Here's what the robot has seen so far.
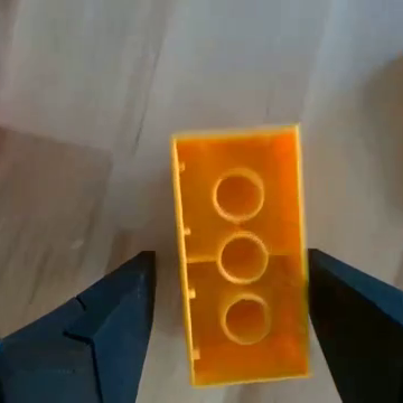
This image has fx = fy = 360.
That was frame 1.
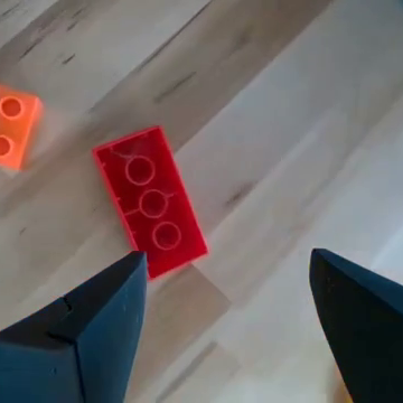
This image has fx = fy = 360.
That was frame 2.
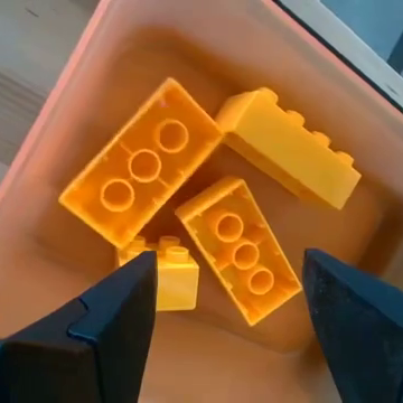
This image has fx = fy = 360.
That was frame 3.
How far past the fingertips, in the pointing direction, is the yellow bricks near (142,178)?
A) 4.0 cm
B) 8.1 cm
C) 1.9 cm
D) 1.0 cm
A) 4.0 cm

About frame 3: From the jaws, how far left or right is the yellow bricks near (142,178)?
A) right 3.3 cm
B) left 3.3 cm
B) left 3.3 cm

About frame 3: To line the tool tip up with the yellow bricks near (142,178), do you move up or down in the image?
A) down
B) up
B) up

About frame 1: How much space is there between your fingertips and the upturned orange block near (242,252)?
1.6 cm

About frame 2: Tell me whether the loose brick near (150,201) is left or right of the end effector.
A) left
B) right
A) left

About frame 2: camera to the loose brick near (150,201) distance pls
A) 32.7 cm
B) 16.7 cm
B) 16.7 cm

